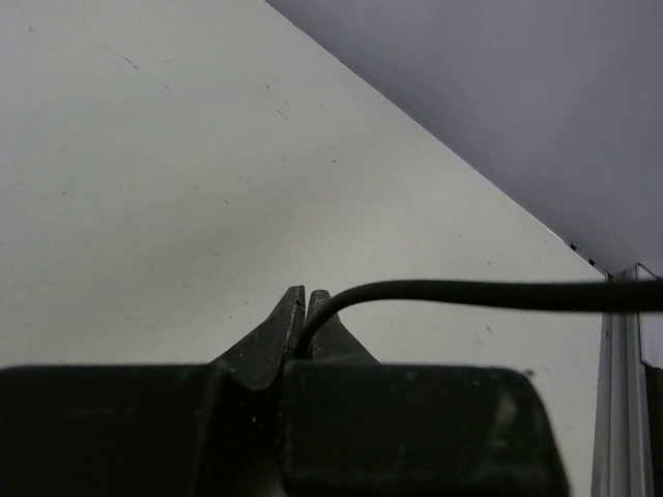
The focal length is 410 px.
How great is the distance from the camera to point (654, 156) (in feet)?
1.508

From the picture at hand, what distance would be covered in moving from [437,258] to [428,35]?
1.092 ft

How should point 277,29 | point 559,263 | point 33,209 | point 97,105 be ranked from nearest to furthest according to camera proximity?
point 33,209, point 97,105, point 559,263, point 277,29

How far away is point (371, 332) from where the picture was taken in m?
0.269

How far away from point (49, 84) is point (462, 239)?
357 millimetres

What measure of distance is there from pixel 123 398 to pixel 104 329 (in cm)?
19.0

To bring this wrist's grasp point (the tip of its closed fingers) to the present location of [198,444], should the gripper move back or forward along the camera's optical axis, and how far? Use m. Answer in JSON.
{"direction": "back", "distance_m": 0.114}

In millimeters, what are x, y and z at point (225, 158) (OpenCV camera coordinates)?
(-75, -72, 311)

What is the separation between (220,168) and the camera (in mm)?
302

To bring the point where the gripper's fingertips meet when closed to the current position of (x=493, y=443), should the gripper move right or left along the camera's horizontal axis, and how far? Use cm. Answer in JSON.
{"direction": "right", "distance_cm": 1.8}

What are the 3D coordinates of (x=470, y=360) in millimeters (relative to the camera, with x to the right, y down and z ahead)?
(107, 79, 294)

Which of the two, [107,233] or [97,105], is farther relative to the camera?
[97,105]

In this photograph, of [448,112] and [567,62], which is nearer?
[567,62]

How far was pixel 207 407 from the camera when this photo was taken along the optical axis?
3.8 cm

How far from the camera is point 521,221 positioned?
1.533 feet

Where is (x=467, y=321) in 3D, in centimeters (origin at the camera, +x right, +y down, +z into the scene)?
(11.3, 5.4, 31.8)

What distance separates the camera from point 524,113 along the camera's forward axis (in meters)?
0.505

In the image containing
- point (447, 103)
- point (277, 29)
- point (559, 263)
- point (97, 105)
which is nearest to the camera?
point (97, 105)

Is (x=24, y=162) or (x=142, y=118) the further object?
(x=142, y=118)

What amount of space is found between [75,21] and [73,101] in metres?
0.109

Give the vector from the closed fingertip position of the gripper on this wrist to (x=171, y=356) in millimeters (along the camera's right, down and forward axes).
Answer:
(-71, 36, 55)

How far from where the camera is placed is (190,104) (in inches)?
13.13

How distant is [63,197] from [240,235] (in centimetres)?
10.4

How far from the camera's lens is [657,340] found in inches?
16.85

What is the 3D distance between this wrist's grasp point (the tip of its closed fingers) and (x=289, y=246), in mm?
138

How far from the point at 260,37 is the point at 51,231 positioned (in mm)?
351

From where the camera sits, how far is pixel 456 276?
346 mm
